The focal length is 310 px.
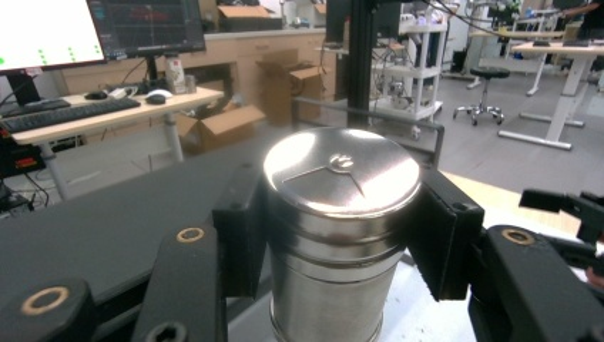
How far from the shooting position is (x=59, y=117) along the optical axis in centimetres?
110.0

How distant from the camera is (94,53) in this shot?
1347 millimetres

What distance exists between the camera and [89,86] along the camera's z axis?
80.54 inches

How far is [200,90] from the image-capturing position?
1.53 m

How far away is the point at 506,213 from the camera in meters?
0.49

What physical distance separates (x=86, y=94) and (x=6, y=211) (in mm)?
587

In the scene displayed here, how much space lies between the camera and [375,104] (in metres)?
2.78

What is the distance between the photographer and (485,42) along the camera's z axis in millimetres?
4494

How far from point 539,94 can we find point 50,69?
4.77m

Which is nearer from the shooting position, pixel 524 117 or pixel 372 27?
pixel 372 27

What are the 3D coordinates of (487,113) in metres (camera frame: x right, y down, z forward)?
(1.922, -0.605, 3.187)

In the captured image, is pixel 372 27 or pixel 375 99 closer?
pixel 372 27

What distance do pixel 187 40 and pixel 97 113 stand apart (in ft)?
2.25

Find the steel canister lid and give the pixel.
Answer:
(342, 171)

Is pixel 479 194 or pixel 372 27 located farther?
pixel 372 27

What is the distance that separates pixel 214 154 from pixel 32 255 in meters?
0.18

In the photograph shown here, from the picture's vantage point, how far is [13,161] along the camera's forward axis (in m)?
2.12

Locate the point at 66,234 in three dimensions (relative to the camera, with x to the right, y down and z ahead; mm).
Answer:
(-172, 46, 223)
